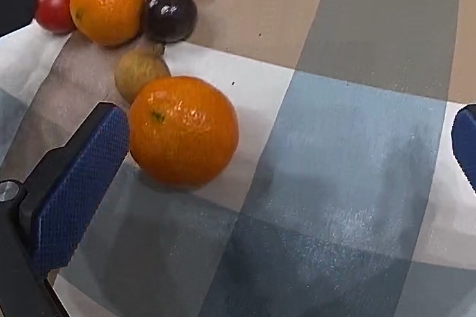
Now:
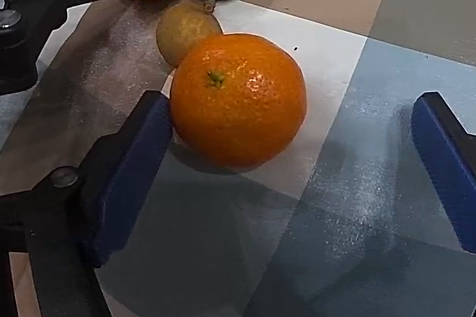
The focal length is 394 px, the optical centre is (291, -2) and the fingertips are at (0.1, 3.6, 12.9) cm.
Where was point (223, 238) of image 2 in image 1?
[179, 246]
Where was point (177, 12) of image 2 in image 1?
[130, 57]
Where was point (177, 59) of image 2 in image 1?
[131, 99]
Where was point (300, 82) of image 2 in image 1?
[230, 115]
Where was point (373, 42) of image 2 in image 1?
[300, 75]
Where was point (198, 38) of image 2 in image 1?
[148, 80]
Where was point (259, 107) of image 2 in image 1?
[194, 138]
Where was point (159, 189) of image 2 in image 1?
[125, 208]
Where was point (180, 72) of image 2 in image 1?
[133, 110]
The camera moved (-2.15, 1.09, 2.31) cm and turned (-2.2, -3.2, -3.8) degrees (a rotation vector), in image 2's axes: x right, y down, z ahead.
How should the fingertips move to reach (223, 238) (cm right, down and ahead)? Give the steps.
Match in image 1: (179, 246)
Lens distortion: too large to triangulate
Depth ≈ 11.9 cm
Right of the camera ≈ -2.4 cm
Down from the camera ≈ 8.5 cm
From the fingertips = (right, down, depth) - fingertips = (-2.4, 8.5, 11.9) - (0.1, 3.6, 12.9) = (-2.5, 4.9, -1.0) cm
Between the fingers? no
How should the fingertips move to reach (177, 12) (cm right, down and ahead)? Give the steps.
Match in image 1: (130, 57)
Lens distortion: too large to triangulate
Depth ≈ 15.3 cm
Right of the camera ≈ -4.6 cm
Down from the camera ≈ 0.5 cm
From the fingertips = (right, down, depth) - fingertips = (-4.6, 0.5, 15.3) - (0.1, 3.6, 12.9) = (-4.7, -3.1, 2.4) cm
Between the fingers? no
